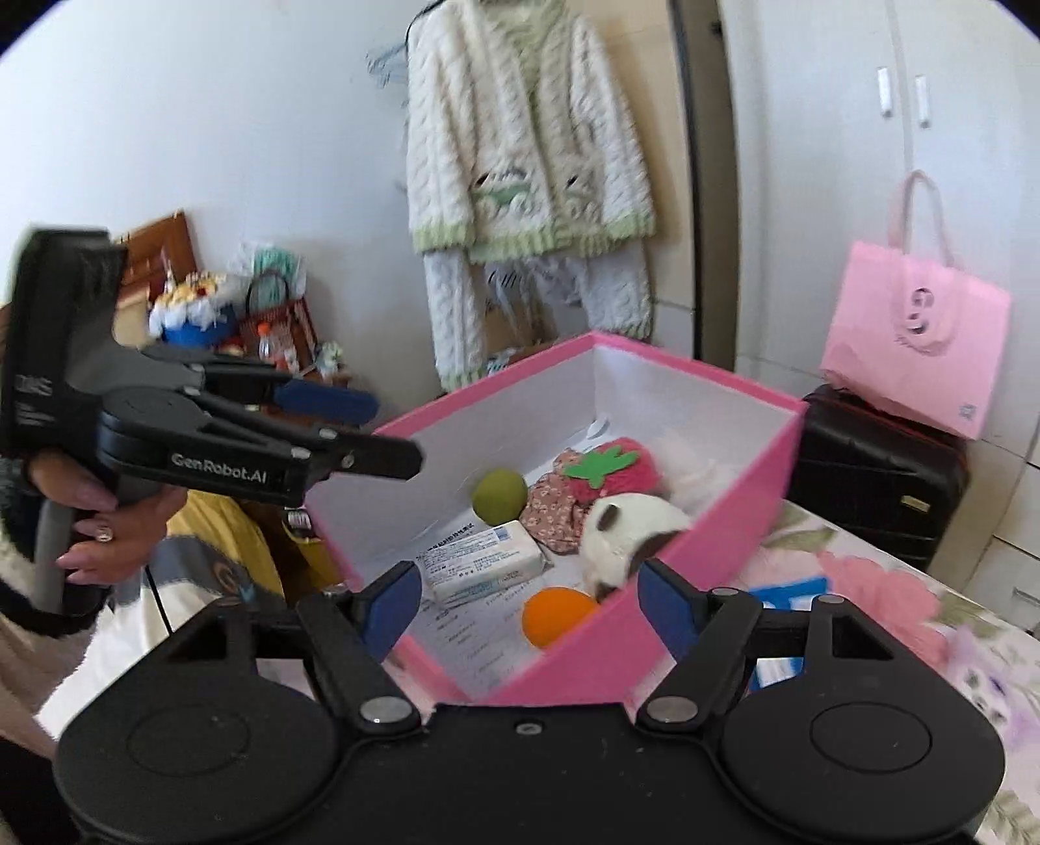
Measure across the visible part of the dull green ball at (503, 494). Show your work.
Actual span ≈ 4.7 cm
Edges: (471, 506), (527, 486)
Span in the image = √((527 − 471)² + (506 − 486)²) = 59 px
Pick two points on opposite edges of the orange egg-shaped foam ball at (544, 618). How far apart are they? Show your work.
Actual span ≈ 4.3 cm
Edges: (524, 634), (580, 591)
Span in the image = √((580 − 524)² + (634 − 591)²) = 71 px
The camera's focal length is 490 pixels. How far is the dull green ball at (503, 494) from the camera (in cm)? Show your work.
Depth = focal length × actual span / span in the image = 490 × 4.7 / 59 = 39.0 cm
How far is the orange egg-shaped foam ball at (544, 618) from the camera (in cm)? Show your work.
Depth = focal length × actual span / span in the image = 490 × 4.3 / 71 = 29.7 cm
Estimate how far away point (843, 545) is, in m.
0.320
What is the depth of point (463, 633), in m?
0.301
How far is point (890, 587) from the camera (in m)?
0.278
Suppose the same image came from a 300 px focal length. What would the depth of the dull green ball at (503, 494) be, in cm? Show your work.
Depth = focal length × actual span / span in the image = 300 × 4.7 / 59 = 23.9 cm
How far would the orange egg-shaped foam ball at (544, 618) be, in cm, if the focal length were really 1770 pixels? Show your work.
Depth = focal length × actual span / span in the image = 1770 × 4.3 / 71 = 107.2 cm
